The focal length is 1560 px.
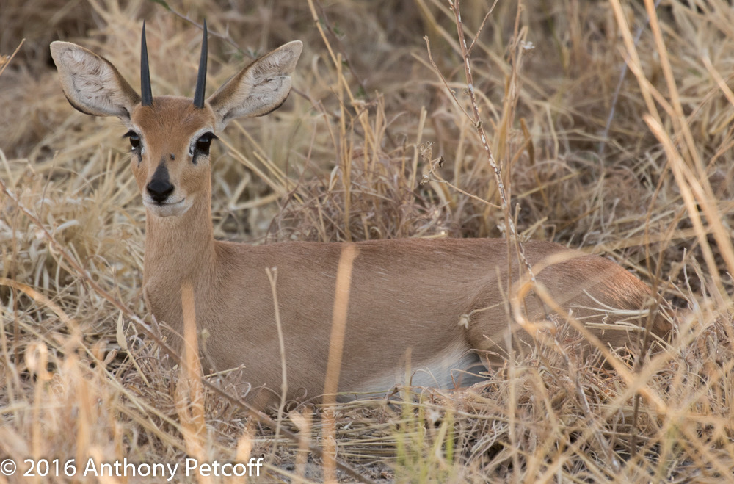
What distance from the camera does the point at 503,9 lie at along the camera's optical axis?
17969 mm

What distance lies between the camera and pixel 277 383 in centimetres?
776

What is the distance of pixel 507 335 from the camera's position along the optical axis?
629 centimetres

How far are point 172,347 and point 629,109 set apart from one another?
632cm

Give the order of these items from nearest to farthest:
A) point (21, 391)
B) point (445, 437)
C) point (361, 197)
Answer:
point (21, 391), point (445, 437), point (361, 197)

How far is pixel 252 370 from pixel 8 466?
251 centimetres

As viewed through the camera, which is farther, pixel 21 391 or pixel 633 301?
pixel 633 301

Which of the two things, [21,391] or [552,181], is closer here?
[21,391]

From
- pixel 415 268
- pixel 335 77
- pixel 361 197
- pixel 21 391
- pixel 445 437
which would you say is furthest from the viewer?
pixel 335 77

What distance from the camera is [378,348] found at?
8.06 metres

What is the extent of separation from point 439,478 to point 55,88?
956cm

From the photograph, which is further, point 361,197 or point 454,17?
point 361,197

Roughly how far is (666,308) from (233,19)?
931 cm

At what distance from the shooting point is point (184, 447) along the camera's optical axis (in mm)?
5945

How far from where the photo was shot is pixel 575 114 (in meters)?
13.0

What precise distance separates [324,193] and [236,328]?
2.46 meters

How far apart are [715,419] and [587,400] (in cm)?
90

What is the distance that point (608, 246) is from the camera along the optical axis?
1051 cm

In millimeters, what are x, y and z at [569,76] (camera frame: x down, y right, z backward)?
(-1483, 1808, -13906)

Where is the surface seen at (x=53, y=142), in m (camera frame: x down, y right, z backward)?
(-0.86, -2.73, -13.56)

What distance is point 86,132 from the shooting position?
13.5 metres

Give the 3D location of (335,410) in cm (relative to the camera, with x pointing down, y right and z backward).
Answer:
(83, -15, -767)

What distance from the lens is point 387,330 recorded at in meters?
8.08
